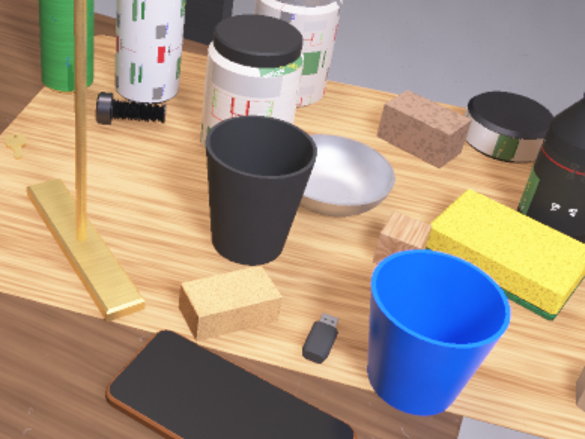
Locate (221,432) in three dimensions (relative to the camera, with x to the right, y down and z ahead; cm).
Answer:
(-4.4, 12.9, 50.6)

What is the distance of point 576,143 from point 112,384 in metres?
0.396

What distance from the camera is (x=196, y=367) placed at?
54.2 centimetres

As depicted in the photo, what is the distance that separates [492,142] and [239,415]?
0.408m

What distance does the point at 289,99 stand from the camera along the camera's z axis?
2.323 ft

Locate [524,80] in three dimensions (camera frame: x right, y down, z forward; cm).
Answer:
(73.5, -44.9, 269.3)

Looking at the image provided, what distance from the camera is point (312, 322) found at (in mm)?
603

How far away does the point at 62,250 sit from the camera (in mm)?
614

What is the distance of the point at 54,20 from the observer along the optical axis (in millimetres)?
741

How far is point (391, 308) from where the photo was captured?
57.3 cm

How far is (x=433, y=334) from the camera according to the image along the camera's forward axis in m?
0.586

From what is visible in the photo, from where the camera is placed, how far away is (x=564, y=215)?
2.274ft

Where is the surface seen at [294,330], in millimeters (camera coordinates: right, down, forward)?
(0, 78, 594)

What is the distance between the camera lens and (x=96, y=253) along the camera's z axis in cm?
60.5
